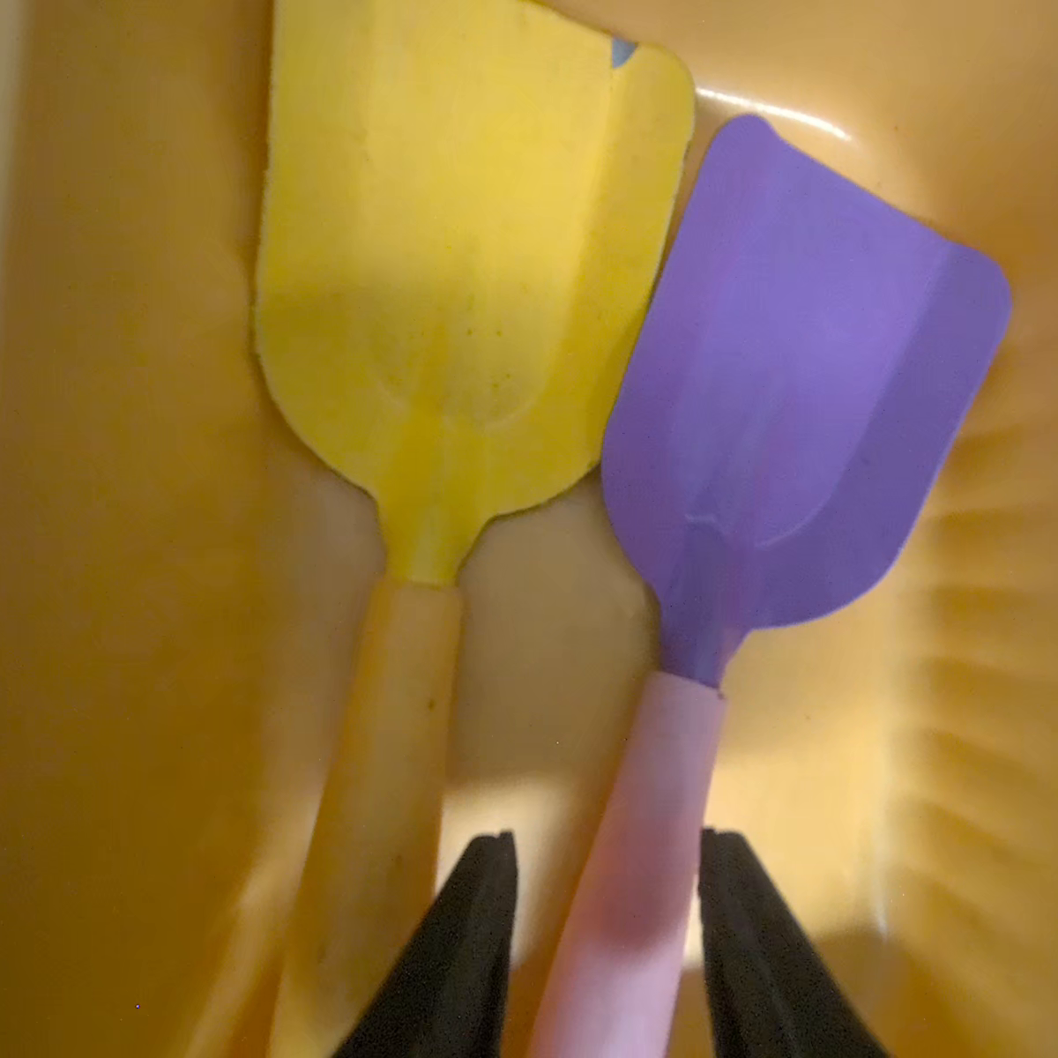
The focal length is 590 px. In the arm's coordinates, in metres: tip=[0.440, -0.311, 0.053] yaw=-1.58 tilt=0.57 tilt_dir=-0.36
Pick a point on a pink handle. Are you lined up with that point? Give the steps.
Pink handle: pixel (608, 1004)
Spot straight below the gripper: (565, 793)
Gap right in the image ≈ 0.004 m
Gap up in the image ≈ -0.029 m
Image right, in the arm's axes = (cos(yaw), sin(yaw)) = (cos(-1.58), sin(-1.58)) = (-0.009, -1.000)
Image up, in the arm's axes = (-sin(yaw), cos(yaw)) = (1.000, -0.009)
Move = gap right * image right + gap up * image up = 0.004 * (-0.009, -1.000) + (-0.029) * (1.000, -0.009) = (-0.029, -0.004) m
Goal = tip + move = (0.440, -0.311) + (-0.029, -0.004) = (0.411, -0.315) m
Length of the move = sqrt((-0.029)^2 + (-0.004)^2) = 0.029 m
Lined up (within 0.02 m)? 0.029 >= 0.02, so no
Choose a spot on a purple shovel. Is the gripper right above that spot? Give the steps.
Purple shovel: pixel (825, 321)
Spot straight below the gripper: (565, 793)
Gap right in the image ≈ 0.050 m
Gap up in the image ≈ 0.091 m
Image right, in the arm's axes = (cos(yaw), sin(yaw)) = (cos(-1.58), sin(-1.58)) = (-0.009, -1.000)
Image up, in the arm's axes = (-sin(yaw), cos(yaw)) = (1.000, -0.009)
Move = gap right * image right + gap up * image up = 0.050 * (-0.009, -1.000) + 0.091 * (1.000, -0.009) = (0.091, -0.051) m
Goal = tip + move = (0.440, -0.311) + (0.091, -0.051) = (0.531, -0.362) m
Length of the move = sqrt(0.091^2 + (-0.051)^2) = 0.104 m
Lined up (within 0.02 m)? 0.104 >= 0.02, so no
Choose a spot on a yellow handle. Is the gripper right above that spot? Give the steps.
Yellow handle: pixel (367, 887)
Spot straight below the gripper: (565, 793)
Gap right in the image ≈ -0.037 m
Gap up in the image ≈ -0.004 m
Image right, in the arm's axes = (cos(yaw), sin(yaw)) = (cos(-1.58), sin(-1.58)) = (-0.009, -1.000)
Image up, in the arm's axes = (-sin(yaw), cos(yaw)) = (1.000, -0.009)
Move = gap right * image right + gap up * image up = -0.037 * (-0.009, -1.000) + (-0.004) * (1.000, -0.009) = (-0.004, 0.037) m
Goal = tip + move = (0.440, -0.311) + (-0.004, 0.037) = (0.436, -0.274) m
Length of the move = sqrt((-0.004)^2 + 0.037^2) = 0.037 m
Lined up (within 0.02 m)? 0.037 >= 0.02, so no
